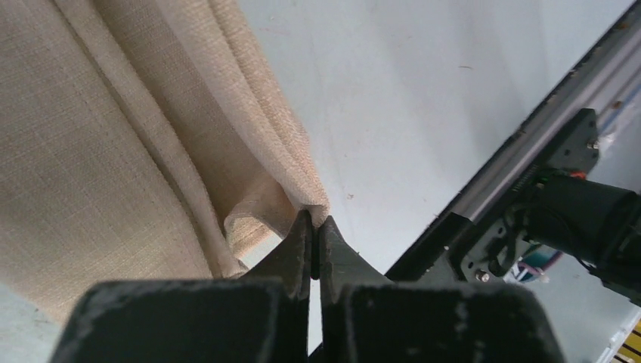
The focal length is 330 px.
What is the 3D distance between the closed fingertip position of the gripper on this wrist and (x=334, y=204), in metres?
0.047

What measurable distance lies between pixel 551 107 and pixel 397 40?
18.3cm

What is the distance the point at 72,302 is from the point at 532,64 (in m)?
0.327

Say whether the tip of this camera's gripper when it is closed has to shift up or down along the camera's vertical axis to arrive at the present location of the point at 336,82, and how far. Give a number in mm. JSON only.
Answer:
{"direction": "up", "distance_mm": 71}

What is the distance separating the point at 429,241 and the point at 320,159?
0.129 metres

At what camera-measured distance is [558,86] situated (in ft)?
0.906

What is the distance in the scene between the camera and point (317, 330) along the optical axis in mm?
68

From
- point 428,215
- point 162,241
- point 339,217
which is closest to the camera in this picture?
point 162,241

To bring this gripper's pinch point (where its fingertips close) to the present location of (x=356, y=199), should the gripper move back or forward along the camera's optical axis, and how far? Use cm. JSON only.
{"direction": "forward", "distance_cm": 5.3}

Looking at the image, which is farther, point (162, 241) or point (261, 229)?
point (261, 229)

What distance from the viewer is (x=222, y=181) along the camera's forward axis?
0.517ft

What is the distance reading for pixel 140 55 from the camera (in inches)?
5.19

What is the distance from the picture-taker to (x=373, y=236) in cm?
21.8

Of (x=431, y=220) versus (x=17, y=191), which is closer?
(x=17, y=191)

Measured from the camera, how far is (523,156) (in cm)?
27.7

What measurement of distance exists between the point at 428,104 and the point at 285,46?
0.103m

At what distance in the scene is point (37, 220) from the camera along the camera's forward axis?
12.5 cm

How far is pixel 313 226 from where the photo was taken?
0.408ft

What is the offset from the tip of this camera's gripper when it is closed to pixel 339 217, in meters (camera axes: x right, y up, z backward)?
(0.012, -0.003, -0.050)

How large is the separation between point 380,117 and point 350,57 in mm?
40

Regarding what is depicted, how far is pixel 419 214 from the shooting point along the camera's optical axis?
0.769 ft

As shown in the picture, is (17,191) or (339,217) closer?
(17,191)

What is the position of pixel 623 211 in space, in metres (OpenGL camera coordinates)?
(0.218, -0.021, -0.233)

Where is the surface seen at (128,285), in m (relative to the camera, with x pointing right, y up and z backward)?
(-0.020, -0.011, -0.034)

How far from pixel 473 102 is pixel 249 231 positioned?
0.583 ft

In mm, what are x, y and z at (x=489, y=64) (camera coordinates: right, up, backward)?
(118, 83, -227)

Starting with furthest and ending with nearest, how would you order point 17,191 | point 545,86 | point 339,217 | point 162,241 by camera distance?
1. point 545,86
2. point 339,217
3. point 162,241
4. point 17,191
